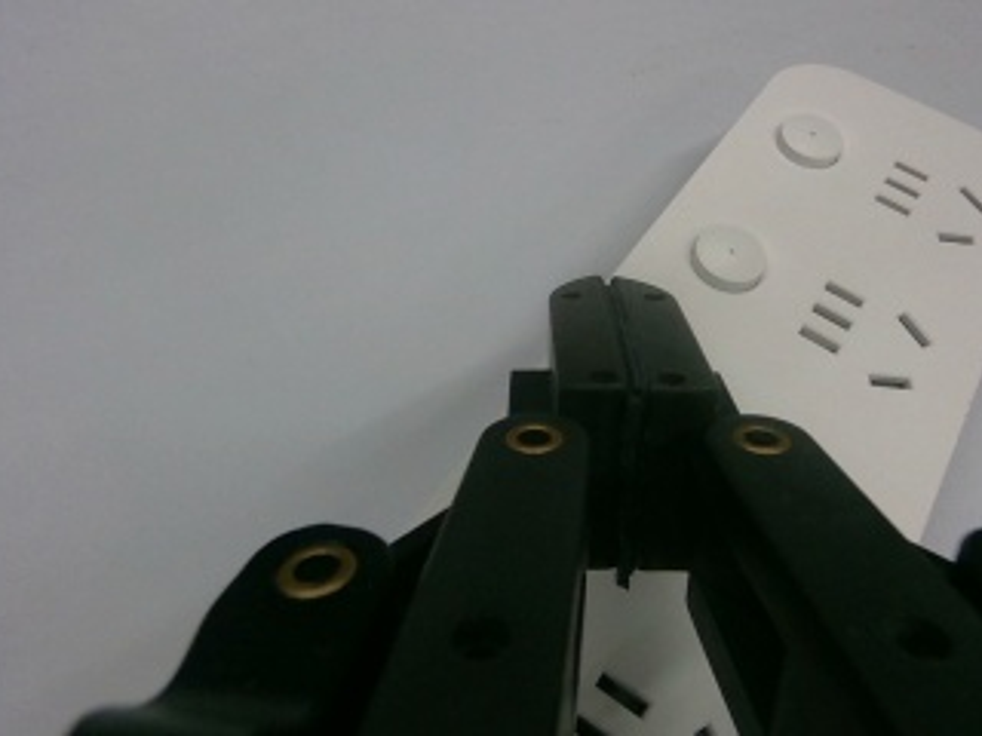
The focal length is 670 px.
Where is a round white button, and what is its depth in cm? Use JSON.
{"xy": [728, 256], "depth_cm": 13.2}
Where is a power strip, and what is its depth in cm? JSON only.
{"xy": [833, 249], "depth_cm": 13.7}
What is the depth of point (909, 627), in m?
0.05
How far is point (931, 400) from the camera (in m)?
0.12
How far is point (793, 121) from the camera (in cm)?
15.3
